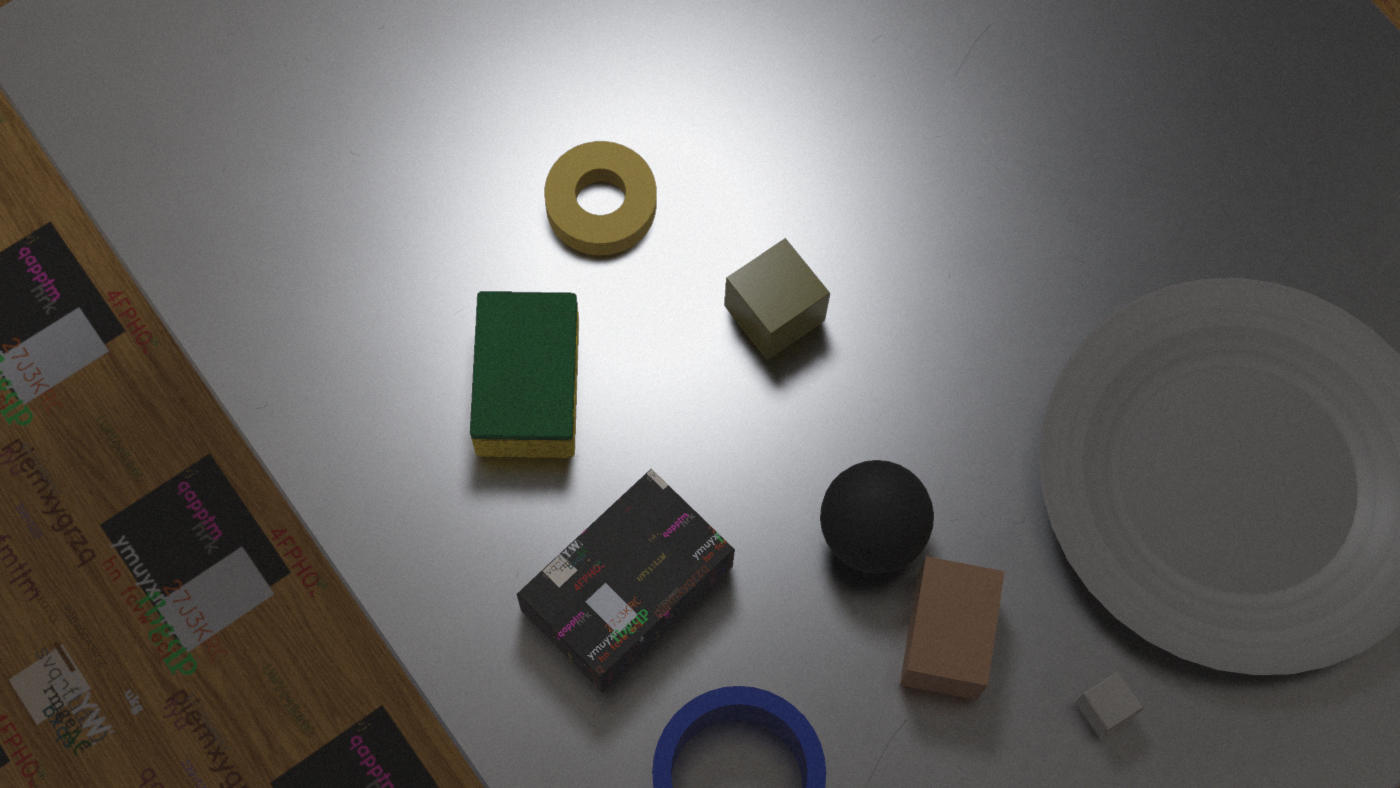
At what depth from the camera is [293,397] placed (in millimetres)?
1261

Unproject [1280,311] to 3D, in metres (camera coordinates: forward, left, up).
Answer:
(1.273, -0.360, 0.051)

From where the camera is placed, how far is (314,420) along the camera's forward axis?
1.26 metres

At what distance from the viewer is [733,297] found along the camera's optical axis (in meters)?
1.26

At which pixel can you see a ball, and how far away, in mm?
[877, 516], 1173 mm

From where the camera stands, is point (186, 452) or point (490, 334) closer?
point (490, 334)

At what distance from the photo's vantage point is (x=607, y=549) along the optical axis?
119.0 cm

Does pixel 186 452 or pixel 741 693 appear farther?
pixel 186 452

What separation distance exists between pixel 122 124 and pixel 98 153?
0.97 inches

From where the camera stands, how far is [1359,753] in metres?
1.20

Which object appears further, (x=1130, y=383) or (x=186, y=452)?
(x=186, y=452)

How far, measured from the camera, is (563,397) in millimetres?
1221

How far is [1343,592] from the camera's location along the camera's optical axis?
48.04 inches

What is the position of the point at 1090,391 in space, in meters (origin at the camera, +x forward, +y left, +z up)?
(1.255, -0.239, 0.002)

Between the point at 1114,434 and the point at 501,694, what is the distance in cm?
40.3

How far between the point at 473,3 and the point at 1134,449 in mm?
518

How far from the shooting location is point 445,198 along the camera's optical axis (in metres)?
1.31

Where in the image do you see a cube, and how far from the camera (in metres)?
[776, 298], 1.240 metres

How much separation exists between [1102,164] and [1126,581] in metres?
0.28
